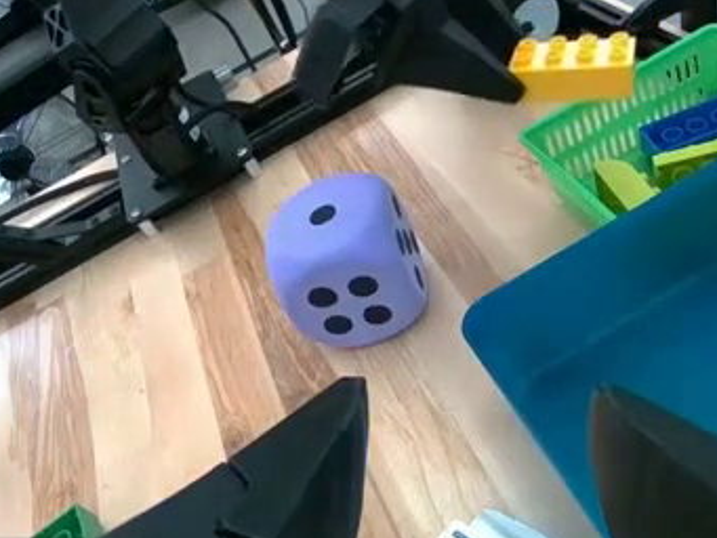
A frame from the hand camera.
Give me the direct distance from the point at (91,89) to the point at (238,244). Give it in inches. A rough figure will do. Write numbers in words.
six inches

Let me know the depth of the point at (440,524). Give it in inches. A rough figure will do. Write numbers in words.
thirteen inches

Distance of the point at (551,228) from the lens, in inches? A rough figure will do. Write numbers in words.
seventeen inches

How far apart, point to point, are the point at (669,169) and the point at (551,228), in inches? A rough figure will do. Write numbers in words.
three inches

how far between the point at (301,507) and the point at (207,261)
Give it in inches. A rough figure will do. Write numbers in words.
twenty inches

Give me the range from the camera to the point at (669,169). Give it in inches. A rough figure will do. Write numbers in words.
sixteen inches

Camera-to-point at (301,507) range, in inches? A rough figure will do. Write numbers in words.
three inches

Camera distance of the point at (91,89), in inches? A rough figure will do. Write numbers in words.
twenty-two inches

